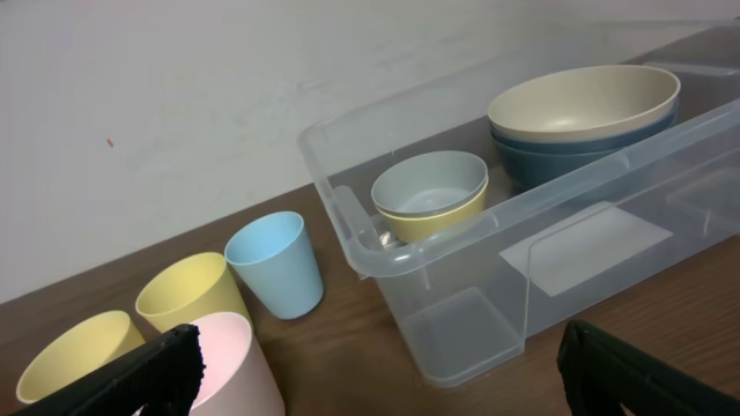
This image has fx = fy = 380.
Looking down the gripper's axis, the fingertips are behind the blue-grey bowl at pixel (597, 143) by 0.233 metres.
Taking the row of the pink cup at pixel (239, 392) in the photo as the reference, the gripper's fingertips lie above it.
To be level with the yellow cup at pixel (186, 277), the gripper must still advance 0.212 metres.
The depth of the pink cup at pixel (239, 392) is 0.219 metres.
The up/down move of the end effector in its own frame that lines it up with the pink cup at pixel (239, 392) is 0.121 metres down.
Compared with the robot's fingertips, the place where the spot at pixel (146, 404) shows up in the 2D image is lower.
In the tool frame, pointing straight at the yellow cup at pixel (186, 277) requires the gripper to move down.
